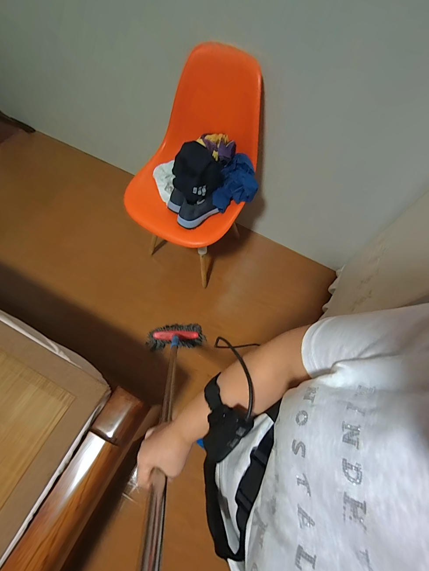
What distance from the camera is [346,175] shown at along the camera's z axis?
1.13m

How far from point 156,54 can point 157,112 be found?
0.29 metres

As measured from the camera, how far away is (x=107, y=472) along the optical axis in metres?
0.68

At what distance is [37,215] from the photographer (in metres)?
1.63

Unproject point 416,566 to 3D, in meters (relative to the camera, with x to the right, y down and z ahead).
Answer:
(0.107, 0.149, 0.135)

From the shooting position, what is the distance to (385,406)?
0.591ft

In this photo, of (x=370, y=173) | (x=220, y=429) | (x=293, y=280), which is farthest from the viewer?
(x=293, y=280)

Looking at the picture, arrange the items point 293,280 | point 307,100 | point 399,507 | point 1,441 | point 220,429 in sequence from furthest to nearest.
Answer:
point 293,280 → point 307,100 → point 1,441 → point 220,429 → point 399,507

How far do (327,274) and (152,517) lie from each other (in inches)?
53.56

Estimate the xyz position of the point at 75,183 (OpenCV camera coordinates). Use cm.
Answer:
(-92.6, -68.0, 169.6)

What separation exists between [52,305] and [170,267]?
0.60 m

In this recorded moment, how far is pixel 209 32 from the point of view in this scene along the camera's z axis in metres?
0.89

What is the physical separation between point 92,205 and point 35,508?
151.7cm

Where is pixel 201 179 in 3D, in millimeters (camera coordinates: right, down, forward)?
(-48, -381, 913)

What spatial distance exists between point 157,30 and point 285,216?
3.186ft

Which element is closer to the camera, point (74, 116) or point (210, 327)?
point (210, 327)

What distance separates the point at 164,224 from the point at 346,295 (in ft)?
2.65

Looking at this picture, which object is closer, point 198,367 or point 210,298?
point 198,367

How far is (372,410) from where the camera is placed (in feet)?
0.60

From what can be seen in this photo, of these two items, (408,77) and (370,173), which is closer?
(408,77)

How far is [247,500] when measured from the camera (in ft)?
0.92

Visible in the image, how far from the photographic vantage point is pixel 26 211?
1.64 m

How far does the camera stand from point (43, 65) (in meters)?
1.27
